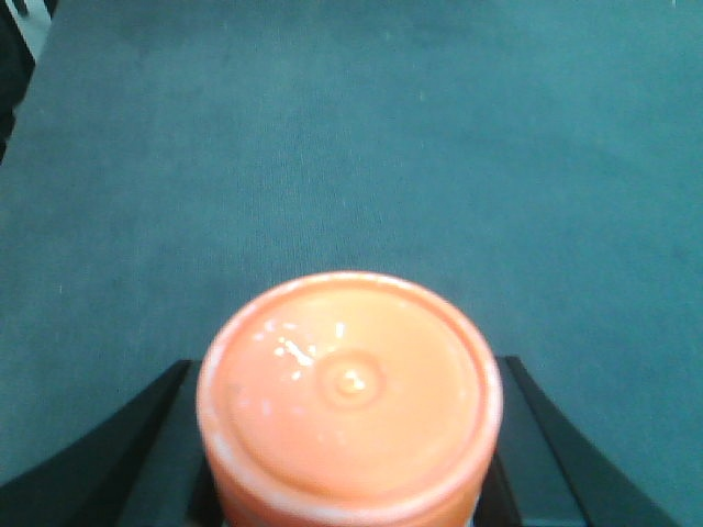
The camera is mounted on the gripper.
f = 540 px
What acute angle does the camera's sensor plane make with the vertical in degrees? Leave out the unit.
55
